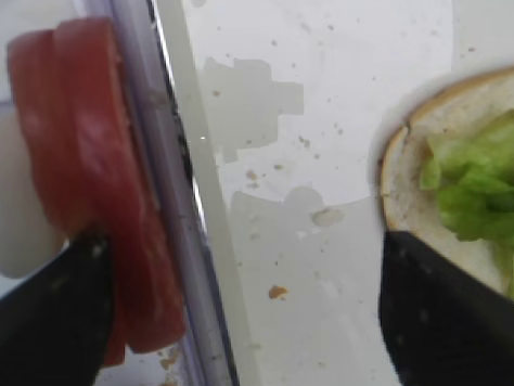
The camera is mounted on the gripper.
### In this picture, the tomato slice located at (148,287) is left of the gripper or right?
Left.

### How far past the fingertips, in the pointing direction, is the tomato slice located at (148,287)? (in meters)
~0.008 meters.

